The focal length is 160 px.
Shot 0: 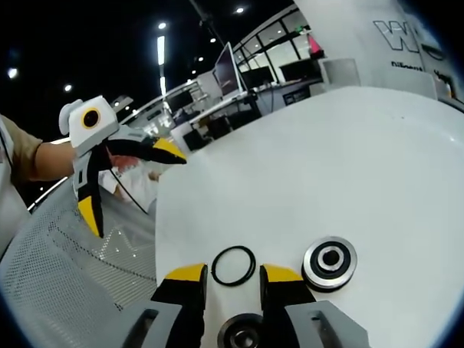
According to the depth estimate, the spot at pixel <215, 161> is 39.7 centimetres from the camera.
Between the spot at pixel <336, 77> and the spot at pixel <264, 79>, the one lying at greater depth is the spot at pixel <264, 79>.
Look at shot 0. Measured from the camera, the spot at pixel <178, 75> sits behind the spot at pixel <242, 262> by 371.9 centimetres.
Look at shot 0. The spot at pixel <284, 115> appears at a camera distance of 50.8 centimetres.
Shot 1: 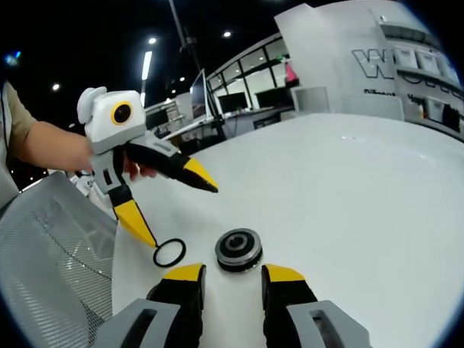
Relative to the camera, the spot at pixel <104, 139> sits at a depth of 13.5 centimetres.
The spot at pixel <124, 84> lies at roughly 274.6 centimetres from the camera.
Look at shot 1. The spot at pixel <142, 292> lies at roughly 11.4 centimetres from the camera.
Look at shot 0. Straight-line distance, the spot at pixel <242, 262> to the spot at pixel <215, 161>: 28.7 centimetres.
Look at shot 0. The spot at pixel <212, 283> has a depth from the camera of 12.9 centimetres.
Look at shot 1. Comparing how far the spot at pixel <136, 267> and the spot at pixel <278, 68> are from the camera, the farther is the spot at pixel <278, 68>.
